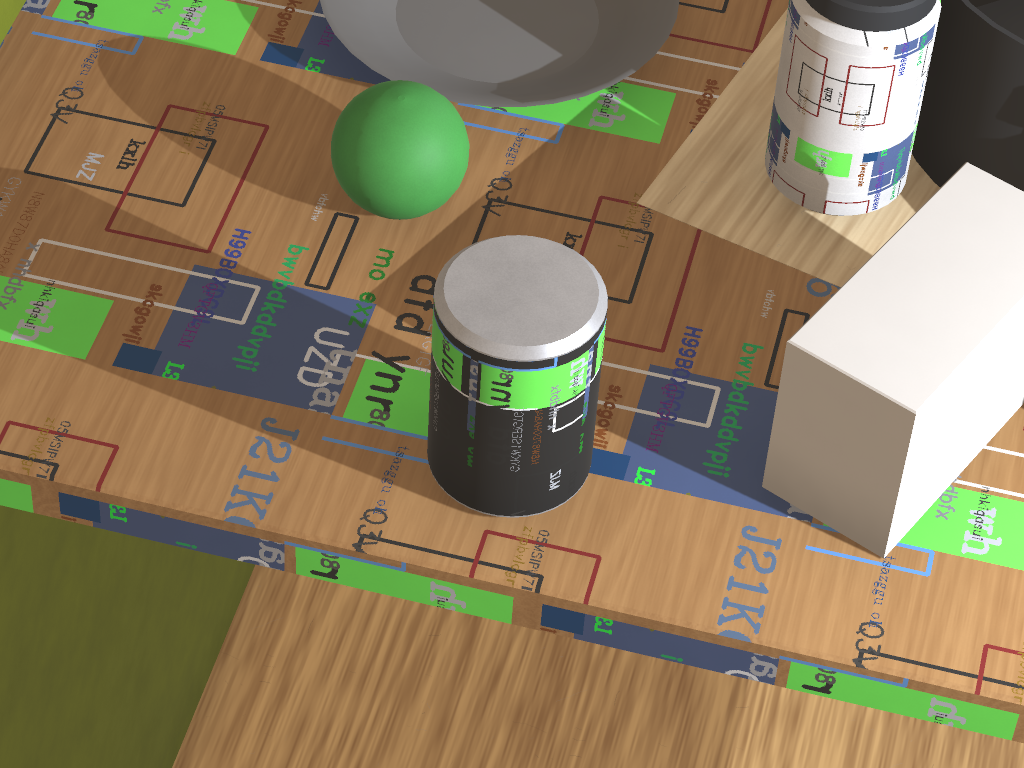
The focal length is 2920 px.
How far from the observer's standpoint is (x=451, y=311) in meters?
1.226

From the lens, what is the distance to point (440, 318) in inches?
48.36

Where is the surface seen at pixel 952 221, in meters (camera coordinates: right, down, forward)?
(0.196, -0.072, 1.296)

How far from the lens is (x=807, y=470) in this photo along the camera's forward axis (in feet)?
4.216

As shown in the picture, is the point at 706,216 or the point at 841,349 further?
the point at 706,216

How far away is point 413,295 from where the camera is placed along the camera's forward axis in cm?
138.5

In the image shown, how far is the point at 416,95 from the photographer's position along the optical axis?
4.535 feet

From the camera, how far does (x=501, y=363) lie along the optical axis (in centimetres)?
121.7

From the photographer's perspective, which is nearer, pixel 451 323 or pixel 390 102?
pixel 451 323

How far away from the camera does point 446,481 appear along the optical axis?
129.1 cm

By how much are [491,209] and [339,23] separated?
0.447 feet

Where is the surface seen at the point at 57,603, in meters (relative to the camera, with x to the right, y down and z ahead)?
(-0.284, 0.137, 1.825)

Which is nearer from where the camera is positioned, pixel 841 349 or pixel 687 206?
pixel 841 349

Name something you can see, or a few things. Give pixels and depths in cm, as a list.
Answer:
- box (906,367): 123.4 cm
- can (515,374): 122.1 cm

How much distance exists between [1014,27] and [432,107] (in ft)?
1.124

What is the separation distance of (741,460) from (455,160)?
20.2 centimetres

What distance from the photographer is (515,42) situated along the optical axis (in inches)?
59.29
